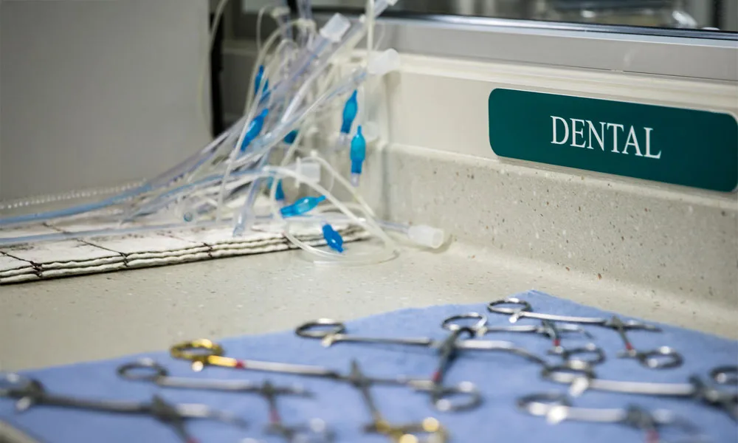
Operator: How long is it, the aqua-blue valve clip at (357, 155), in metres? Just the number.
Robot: 0.045
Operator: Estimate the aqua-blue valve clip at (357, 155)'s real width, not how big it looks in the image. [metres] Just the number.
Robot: 0.012
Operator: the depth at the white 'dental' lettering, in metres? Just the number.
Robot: 0.925
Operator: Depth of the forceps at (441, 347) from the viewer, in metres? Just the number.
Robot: 0.812
